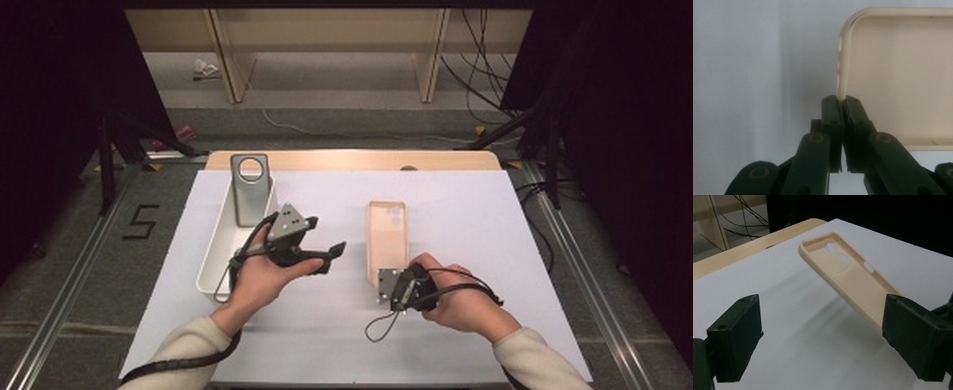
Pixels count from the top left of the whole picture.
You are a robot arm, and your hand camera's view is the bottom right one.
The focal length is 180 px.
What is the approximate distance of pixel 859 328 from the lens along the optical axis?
0.884ft

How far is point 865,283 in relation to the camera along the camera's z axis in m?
0.242

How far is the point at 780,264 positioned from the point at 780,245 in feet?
0.273

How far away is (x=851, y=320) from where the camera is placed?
278 mm

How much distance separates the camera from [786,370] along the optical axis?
211 millimetres

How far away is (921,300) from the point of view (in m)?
0.324

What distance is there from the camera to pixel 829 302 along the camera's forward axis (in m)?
0.301

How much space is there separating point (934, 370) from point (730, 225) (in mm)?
2337

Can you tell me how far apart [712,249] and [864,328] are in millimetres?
1825

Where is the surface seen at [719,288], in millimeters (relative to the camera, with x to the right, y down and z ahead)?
(-187, -7, 302)

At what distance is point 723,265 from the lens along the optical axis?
38.9cm

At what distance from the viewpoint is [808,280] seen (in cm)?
33.8

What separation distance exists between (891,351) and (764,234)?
6.305ft

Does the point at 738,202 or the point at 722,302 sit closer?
the point at 722,302

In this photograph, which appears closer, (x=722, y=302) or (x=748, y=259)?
(x=722, y=302)

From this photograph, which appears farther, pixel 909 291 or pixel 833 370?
pixel 909 291

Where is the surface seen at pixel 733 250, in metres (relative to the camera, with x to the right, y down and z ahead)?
(-0.231, -0.109, 0.438)
